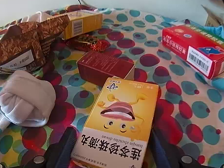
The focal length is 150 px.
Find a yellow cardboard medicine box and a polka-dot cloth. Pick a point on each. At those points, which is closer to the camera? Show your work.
Yellow cardboard medicine box: pixel (118, 125), depth: about 11.0 cm
Polka-dot cloth: pixel (210, 133), depth: about 13.1 cm
Compare the depths: 11.0 < 13.1
Closer to the camera: yellow cardboard medicine box
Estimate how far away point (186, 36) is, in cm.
19.0
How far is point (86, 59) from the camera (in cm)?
16.9
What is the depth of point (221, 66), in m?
0.15
